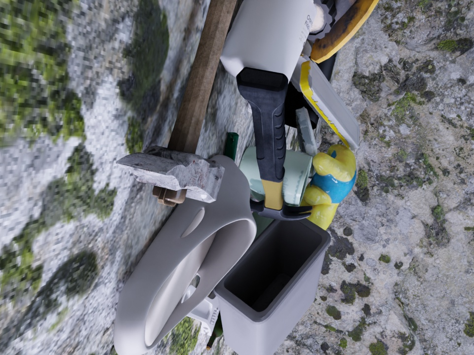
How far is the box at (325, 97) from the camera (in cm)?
79.0
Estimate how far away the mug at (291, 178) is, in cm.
72.5
